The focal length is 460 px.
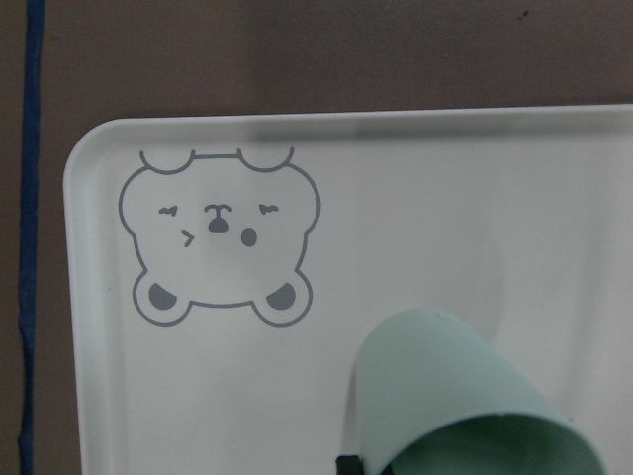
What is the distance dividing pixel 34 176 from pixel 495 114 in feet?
0.765

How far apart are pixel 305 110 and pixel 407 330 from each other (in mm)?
117

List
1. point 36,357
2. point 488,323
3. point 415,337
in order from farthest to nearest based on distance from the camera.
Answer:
point 36,357, point 488,323, point 415,337

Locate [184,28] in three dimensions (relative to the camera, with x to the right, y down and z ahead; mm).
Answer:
(-66, -103, 227)

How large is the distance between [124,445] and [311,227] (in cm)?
15.3

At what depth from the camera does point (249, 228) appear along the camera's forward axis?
0.754 ft

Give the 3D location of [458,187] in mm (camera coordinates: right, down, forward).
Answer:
(68, -23, 220)

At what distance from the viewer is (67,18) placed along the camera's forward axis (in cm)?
23.1

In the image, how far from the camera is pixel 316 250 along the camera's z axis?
228 mm

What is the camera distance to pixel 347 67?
222 mm

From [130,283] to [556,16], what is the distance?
245 millimetres

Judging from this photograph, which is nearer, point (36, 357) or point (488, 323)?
point (488, 323)

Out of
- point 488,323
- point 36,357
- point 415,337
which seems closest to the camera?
point 415,337

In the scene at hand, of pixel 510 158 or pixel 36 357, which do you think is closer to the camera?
pixel 510 158

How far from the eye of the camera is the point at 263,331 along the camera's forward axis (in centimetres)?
23.4

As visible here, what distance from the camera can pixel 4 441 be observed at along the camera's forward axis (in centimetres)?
25.2

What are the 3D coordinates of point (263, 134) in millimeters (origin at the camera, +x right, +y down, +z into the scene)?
(-26, -50, 223)

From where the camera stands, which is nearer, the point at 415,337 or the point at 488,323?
the point at 415,337

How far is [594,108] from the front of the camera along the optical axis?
207 millimetres

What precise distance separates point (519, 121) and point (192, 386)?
0.209 m

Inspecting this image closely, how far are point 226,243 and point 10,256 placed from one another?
4.64 inches

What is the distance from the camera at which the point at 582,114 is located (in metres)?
0.209

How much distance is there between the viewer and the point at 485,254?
222 millimetres
